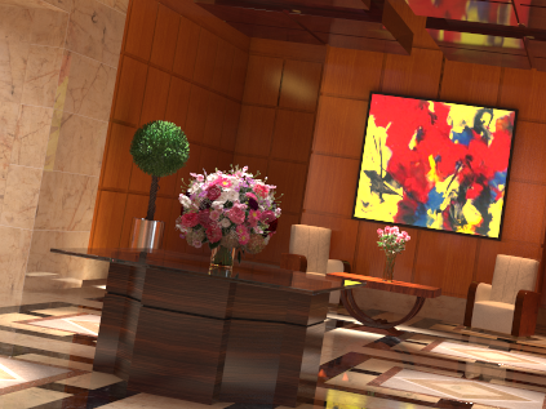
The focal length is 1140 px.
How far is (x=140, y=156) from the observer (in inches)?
523

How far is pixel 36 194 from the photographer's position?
37.2 feet

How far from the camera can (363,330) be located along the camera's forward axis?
39.8 feet

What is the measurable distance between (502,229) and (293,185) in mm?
4072

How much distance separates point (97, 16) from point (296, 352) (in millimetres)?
6013

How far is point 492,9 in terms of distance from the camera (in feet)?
34.4

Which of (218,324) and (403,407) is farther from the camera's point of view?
(403,407)

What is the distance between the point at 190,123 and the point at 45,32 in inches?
187

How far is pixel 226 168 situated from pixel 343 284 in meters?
10.6

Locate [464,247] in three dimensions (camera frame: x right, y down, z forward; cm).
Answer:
(250, 56, 1488)

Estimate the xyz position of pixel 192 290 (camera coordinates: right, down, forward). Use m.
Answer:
(-0.46, 0.50, 6.75)

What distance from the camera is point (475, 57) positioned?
13.6 m

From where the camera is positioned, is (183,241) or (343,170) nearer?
(343,170)

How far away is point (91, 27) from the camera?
1181 centimetres

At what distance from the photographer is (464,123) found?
1488 cm

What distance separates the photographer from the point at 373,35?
13.1 metres

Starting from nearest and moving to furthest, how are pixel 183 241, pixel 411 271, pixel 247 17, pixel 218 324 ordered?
1. pixel 218 324
2. pixel 247 17
3. pixel 411 271
4. pixel 183 241

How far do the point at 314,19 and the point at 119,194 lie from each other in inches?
129

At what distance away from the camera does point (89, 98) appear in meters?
12.1

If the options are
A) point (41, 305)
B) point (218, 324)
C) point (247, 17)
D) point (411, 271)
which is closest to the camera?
point (218, 324)

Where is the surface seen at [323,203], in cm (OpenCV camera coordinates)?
(68, -2, 1540)

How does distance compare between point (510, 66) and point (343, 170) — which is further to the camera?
point (343, 170)

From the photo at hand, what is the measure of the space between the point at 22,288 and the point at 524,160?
22.1 feet
